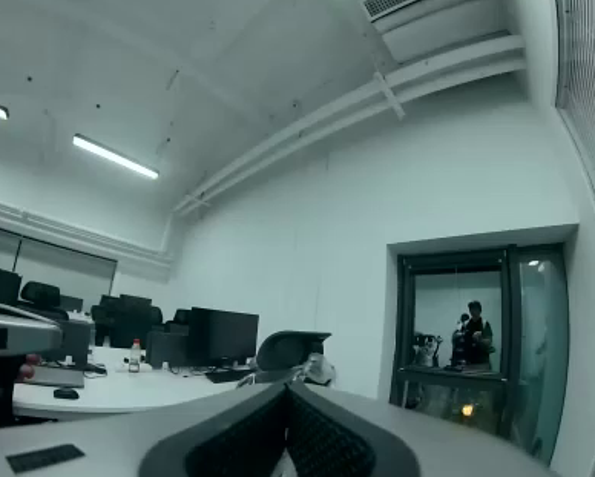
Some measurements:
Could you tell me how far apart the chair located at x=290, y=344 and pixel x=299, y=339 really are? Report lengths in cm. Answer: Around 3.9 cm.
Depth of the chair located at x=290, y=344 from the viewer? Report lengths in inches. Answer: Looks like 31.2 in.
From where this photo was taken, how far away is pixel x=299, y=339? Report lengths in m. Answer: Somewhere near 0.803 m.
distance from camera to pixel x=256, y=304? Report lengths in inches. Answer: About 87.5 in.
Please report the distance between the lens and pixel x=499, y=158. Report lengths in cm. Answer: Approximately 116.6 cm.
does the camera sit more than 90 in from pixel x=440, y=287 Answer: nope
